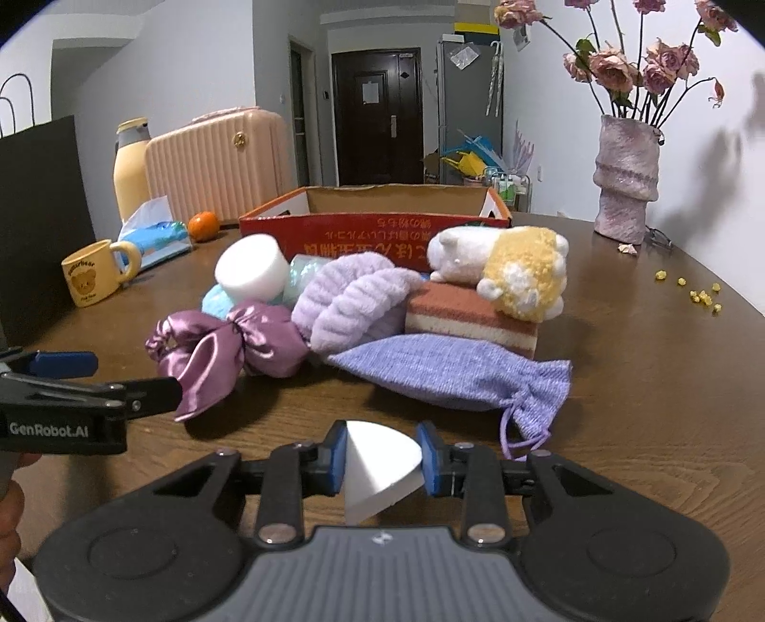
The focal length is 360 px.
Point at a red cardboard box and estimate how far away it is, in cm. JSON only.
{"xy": [394, 221], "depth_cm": 37.4}
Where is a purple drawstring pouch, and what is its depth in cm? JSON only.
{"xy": [439, 370], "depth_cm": 19.2}
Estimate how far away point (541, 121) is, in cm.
152.9
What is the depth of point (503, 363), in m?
0.19
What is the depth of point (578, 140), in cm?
111.9
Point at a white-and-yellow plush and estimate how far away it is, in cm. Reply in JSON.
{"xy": [524, 271], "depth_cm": 20.8}
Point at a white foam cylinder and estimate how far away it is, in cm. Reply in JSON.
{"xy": [253, 268], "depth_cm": 26.3}
